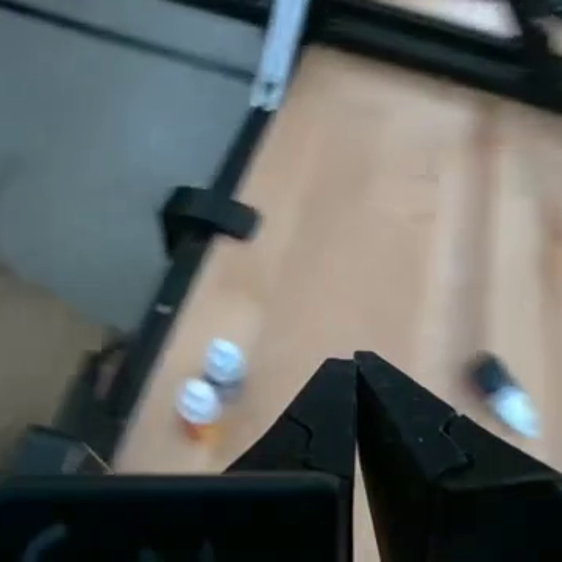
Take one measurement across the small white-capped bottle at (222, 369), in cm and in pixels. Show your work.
Real size ≈ 2.1 cm
Opposite edges: (203, 369), (244, 369)
Apparent size = 244 - 203 = 41 px
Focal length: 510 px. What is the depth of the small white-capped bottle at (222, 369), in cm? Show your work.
Depth = focal length * real size / apparent size = 510 * 2.1 / 41 = 26.1 cm
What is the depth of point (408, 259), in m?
0.344
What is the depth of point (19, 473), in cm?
19.0
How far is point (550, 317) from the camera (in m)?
0.336
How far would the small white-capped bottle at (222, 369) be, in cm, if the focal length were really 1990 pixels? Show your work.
Depth = focal length * real size / apparent size = 1990 * 2.1 / 41 = 101.9 cm
